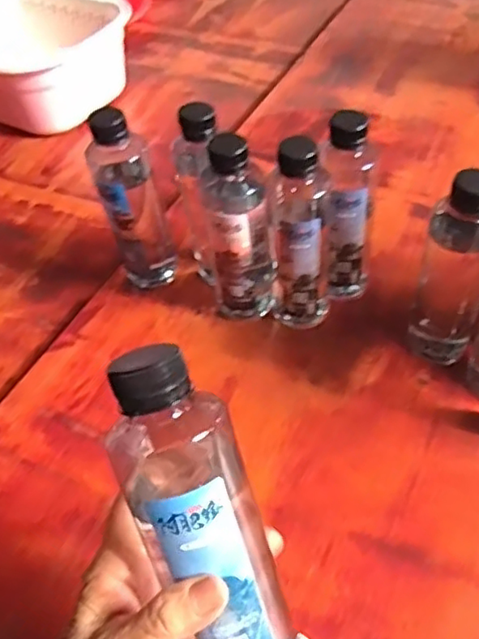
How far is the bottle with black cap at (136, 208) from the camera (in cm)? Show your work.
Opposite edges: (101, 107), (164, 285)
Physical size ≈ 17.8 cm
Size in pixels = √((164 - 101)² + (285 - 107)²) = 189 px
Focal length ≈ 620 px
Depth = focal length · physical size / size in pixels = 620 · 17.8 / 189 = 58.4 cm
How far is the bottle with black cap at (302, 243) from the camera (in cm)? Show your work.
Opposite edges: (297, 134), (301, 328)
Physical size ≈ 16.8 cm
Size in pixels = √((301 - 297)² + (328 - 134)²) = 194 px
Depth = focal length · physical size / size in pixels = 620 · 16.8 / 194 = 53.7 cm
